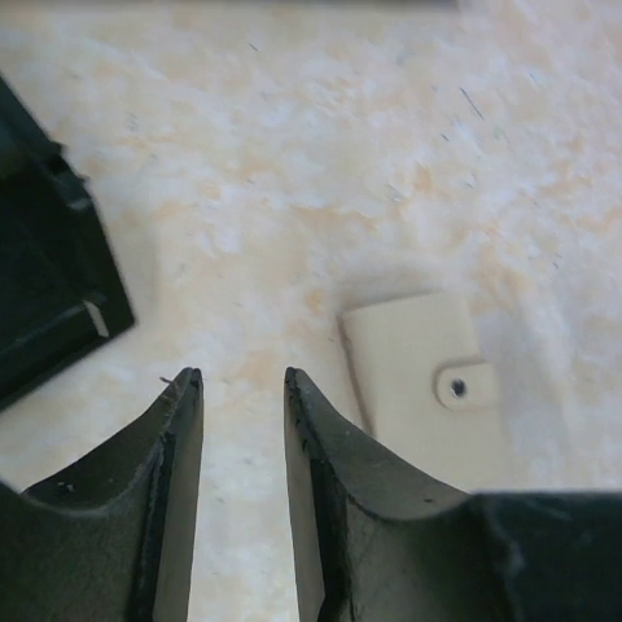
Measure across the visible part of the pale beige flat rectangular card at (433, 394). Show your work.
Physical span ≈ 7.6 cm
Edge pixels: (362, 410), (498, 380)
Span in the image = √((498 - 362)² + (410 - 380)²) = 139 px
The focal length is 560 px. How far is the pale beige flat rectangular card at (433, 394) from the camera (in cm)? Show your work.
Distance from the camera = focal length · physical span / span in the image = 560 · 7.6 / 139 = 30.6 cm
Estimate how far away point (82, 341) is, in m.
0.221
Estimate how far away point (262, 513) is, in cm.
26.3
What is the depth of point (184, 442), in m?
0.099
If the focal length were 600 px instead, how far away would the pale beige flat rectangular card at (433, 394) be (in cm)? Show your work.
Distance from the camera = focal length · physical span / span in the image = 600 · 7.6 / 139 = 32.8 cm
